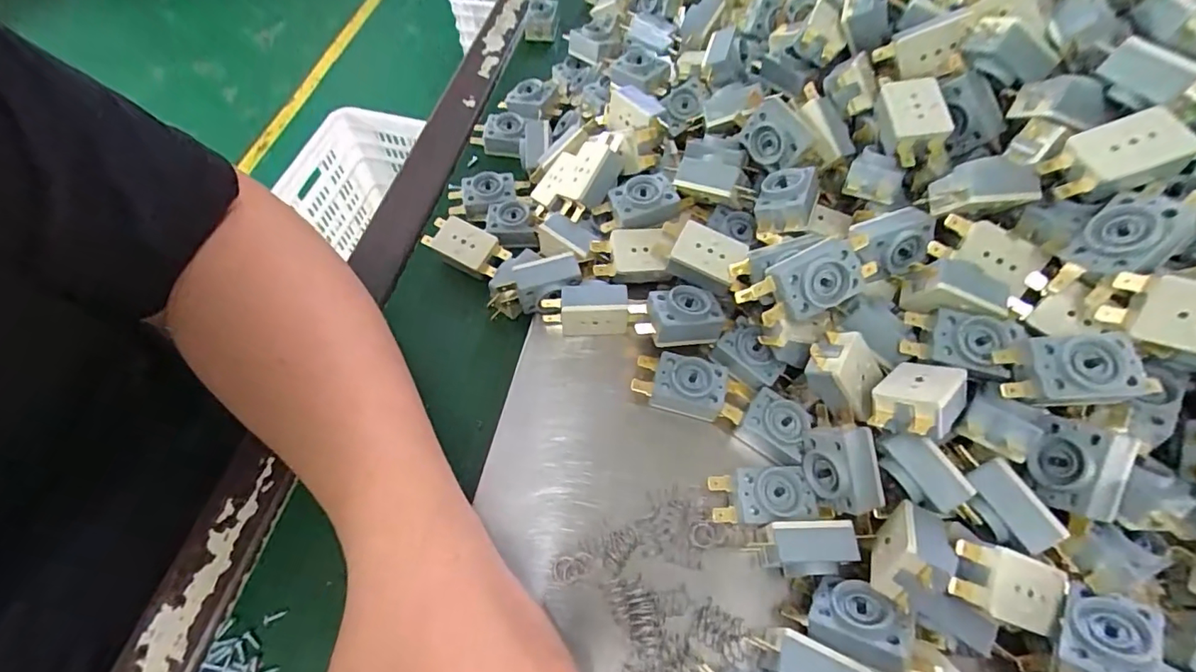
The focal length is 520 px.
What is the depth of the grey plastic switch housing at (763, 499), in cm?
24.8
